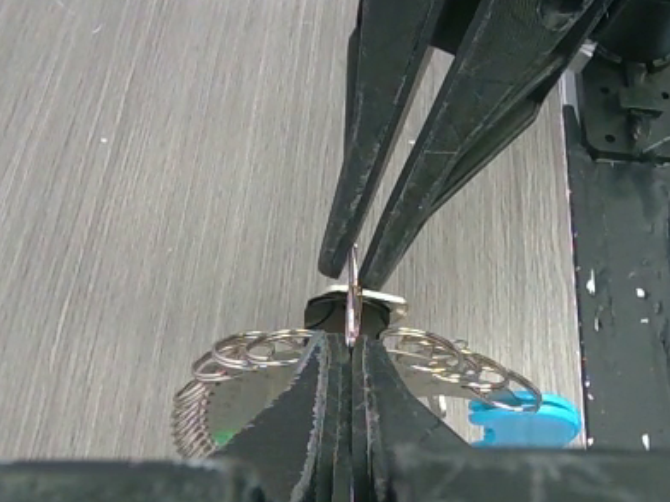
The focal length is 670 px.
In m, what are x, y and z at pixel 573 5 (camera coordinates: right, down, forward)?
(0.046, -0.047, 0.129)

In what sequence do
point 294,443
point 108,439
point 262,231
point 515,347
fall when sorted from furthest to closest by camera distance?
point 262,231
point 515,347
point 108,439
point 294,443

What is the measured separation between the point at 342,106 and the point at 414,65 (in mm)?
298

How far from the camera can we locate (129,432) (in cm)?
33.6

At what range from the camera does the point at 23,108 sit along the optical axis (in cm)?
43.3

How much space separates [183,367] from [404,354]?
0.21 metres

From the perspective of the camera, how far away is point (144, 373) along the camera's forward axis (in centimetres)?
35.0

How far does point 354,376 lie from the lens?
116 millimetres

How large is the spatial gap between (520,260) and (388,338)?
241 millimetres

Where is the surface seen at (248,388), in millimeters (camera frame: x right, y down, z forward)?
(-21, 34, 165)

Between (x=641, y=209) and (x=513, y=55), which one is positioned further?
(x=641, y=209)

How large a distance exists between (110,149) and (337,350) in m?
0.33

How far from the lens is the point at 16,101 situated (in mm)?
435

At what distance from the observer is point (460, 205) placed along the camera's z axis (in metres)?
0.40

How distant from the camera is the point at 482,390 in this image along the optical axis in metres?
0.17

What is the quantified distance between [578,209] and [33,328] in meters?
0.32

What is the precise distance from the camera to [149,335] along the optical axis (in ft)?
1.18

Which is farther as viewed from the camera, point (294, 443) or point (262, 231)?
point (262, 231)

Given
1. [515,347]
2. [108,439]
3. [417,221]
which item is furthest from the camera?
[515,347]

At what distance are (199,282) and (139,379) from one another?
0.06m

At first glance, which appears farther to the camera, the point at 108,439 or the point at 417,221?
the point at 108,439

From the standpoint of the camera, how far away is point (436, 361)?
16.6 cm

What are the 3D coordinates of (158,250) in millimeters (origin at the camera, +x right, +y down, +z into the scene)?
(-100, 0, 385)
